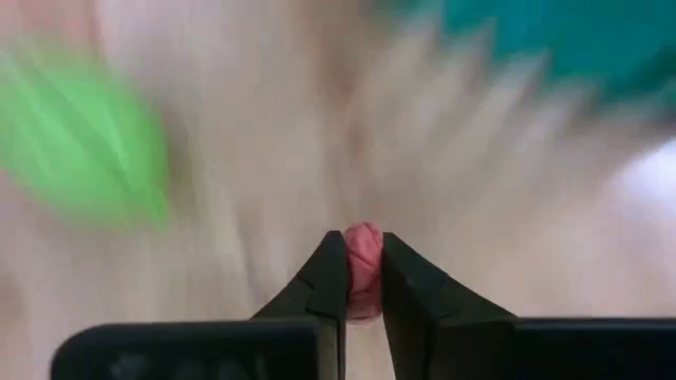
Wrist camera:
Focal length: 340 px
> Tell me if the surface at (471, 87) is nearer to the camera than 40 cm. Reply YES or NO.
YES
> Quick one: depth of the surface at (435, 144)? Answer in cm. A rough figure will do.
16 cm.
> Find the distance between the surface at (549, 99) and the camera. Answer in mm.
I'd say 165 mm.
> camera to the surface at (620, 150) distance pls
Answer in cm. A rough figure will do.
I'd estimate 16 cm.
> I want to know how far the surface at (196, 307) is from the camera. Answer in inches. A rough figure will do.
The depth is 6 in.
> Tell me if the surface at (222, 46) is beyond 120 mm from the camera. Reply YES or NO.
YES
